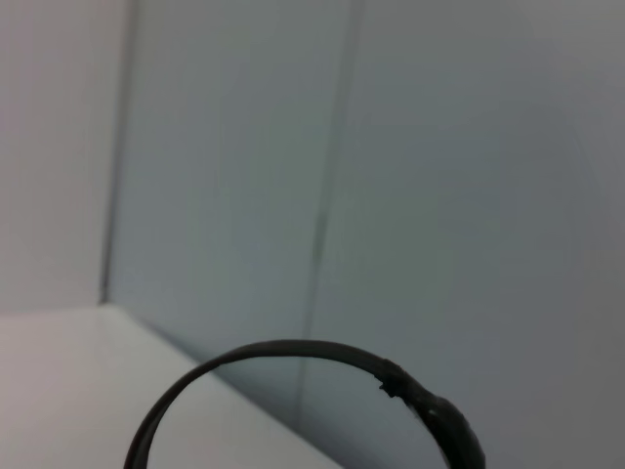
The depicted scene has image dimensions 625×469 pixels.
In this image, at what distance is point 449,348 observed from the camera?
1.468 feet

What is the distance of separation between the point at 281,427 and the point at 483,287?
10.11 inches

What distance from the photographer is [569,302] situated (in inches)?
14.73

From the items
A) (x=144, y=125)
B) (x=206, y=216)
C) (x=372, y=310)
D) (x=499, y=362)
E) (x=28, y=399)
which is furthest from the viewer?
(x=144, y=125)

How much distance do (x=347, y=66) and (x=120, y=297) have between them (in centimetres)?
48.7

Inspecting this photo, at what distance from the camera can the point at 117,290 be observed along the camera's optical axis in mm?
828

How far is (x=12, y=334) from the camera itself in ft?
2.391

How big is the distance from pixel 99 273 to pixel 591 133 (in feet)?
2.252

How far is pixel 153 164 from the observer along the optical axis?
748 mm

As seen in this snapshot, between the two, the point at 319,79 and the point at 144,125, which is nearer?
the point at 319,79

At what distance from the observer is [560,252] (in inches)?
14.84

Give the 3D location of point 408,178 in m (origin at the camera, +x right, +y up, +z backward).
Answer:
(0.071, 0.046, -0.471)

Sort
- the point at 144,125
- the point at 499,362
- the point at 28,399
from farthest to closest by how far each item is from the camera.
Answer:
1. the point at 144,125
2. the point at 28,399
3. the point at 499,362

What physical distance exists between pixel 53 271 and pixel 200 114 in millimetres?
312

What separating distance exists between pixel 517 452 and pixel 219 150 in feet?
1.392

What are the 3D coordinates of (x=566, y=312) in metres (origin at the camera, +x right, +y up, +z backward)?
(0.156, -0.048, -0.376)

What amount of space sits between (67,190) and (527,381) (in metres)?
0.628

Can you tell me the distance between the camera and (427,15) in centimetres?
45.2

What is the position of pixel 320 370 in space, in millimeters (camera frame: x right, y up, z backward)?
(2, -128, -562)

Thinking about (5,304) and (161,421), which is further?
(5,304)

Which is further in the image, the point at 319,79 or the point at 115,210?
the point at 115,210

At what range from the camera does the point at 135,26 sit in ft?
2.504

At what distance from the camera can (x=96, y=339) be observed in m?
0.739
